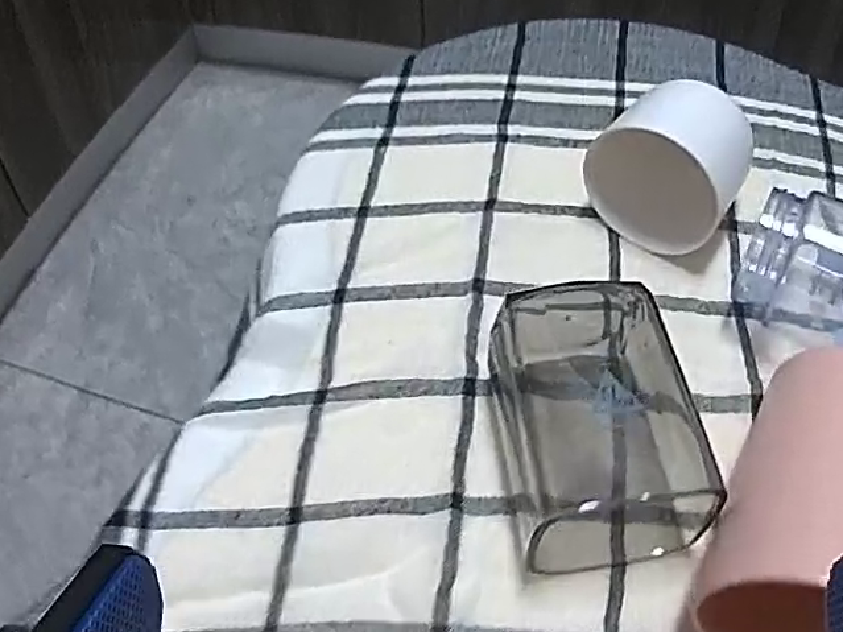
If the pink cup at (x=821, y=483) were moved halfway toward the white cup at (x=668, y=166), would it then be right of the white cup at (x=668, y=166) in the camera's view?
Yes.
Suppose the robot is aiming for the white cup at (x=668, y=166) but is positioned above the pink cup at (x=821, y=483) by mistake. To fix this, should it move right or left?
Left.
